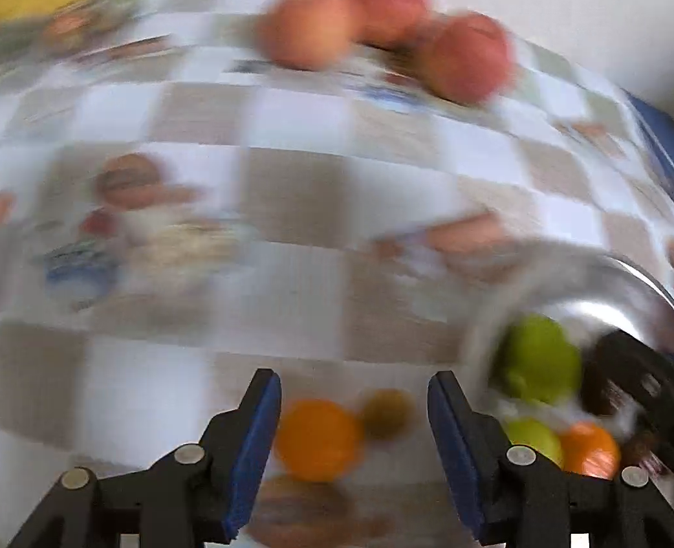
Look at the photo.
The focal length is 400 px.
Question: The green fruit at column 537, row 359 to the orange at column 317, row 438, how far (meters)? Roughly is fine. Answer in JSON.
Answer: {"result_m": 0.11}

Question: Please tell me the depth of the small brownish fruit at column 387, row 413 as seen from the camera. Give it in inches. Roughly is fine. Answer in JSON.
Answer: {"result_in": 7}

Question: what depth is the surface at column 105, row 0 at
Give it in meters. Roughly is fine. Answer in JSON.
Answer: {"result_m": 0.23}

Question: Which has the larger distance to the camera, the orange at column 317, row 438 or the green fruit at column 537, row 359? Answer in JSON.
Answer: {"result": "green fruit"}

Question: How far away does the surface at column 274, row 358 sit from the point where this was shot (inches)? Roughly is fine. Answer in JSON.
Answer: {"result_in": 7}

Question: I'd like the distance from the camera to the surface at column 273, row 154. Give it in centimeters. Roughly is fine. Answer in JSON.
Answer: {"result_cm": 23}

